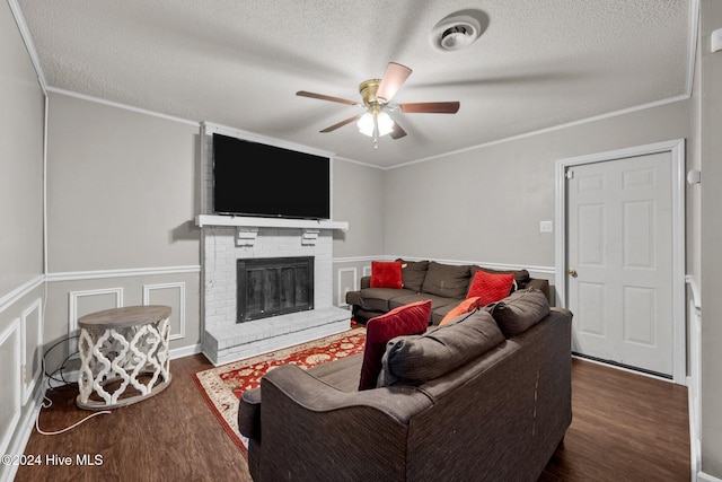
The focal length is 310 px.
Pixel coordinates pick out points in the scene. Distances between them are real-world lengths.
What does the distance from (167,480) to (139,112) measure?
3.08 m

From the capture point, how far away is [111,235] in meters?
2.90

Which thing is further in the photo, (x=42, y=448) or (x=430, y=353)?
(x=42, y=448)

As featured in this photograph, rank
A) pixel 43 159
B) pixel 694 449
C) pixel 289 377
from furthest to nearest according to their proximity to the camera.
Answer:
pixel 43 159, pixel 694 449, pixel 289 377

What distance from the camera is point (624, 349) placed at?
9.96 feet

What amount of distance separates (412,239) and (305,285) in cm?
185

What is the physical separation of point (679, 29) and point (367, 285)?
3.78 meters

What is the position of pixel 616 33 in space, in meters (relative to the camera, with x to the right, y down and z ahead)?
(1.53, -1.25, 1.89)

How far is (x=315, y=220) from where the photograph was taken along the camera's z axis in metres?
4.30

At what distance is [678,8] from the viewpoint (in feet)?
5.50

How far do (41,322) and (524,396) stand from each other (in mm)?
3396

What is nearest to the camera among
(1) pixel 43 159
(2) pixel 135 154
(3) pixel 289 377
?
(3) pixel 289 377

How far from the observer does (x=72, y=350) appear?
2.70 metres

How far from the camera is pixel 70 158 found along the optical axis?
271cm

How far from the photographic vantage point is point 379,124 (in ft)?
8.04

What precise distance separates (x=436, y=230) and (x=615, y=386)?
8.66ft

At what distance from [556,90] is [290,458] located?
3.16 m

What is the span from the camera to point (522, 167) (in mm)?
3738

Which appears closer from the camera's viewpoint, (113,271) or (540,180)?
(113,271)

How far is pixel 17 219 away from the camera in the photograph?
1871 millimetres

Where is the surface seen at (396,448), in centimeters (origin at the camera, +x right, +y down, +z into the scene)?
(9, 55, 83)

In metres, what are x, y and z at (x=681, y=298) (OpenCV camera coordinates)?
(2.74, 0.49, 2.69)

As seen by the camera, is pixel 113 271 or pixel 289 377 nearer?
pixel 289 377
